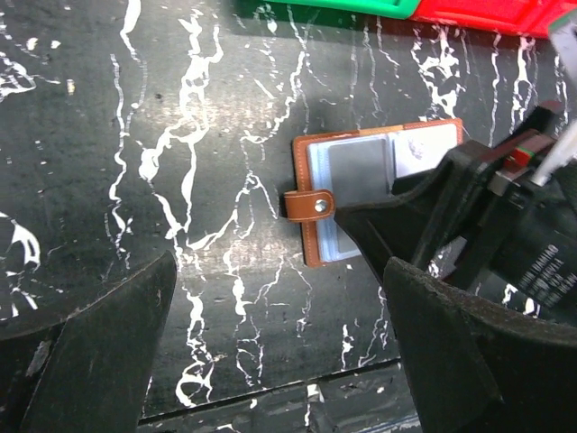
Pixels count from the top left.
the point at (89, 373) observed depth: 0.085 meters
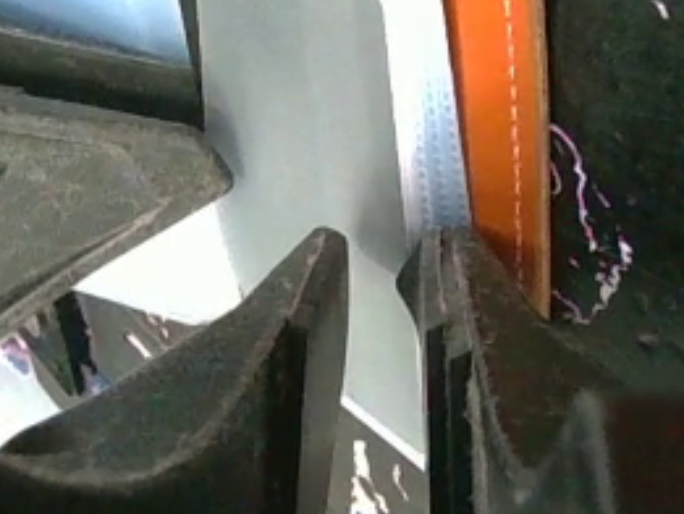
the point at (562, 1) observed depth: 0.118 meters
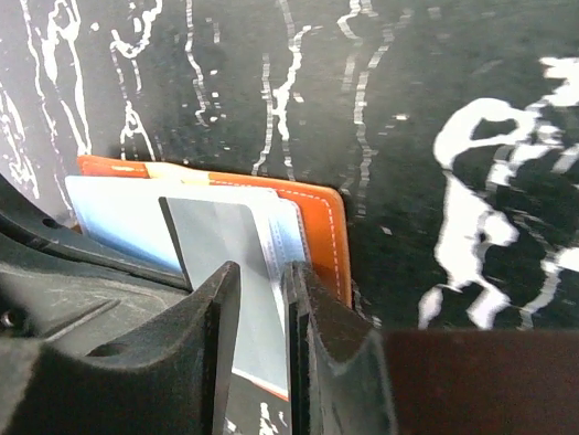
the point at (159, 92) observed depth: 0.171 meters
